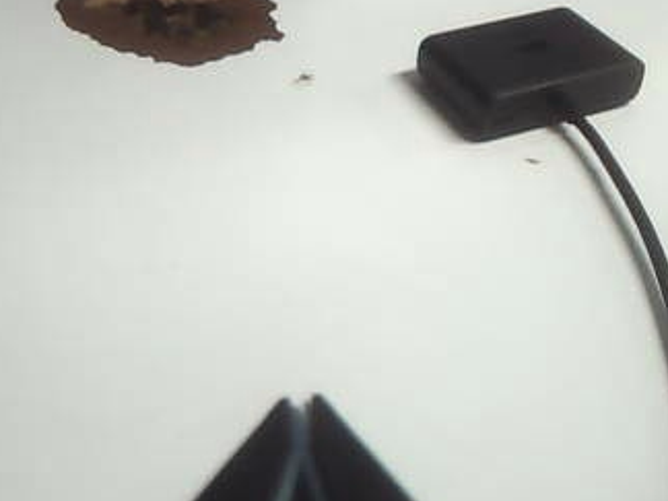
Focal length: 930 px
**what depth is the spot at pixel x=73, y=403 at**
277 mm

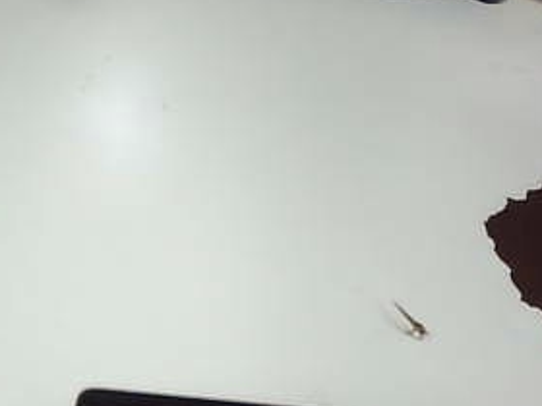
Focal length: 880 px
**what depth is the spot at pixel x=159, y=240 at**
168 mm

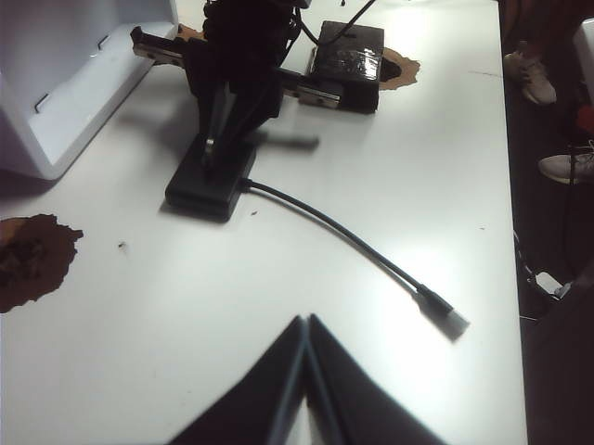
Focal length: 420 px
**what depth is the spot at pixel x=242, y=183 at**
339 mm

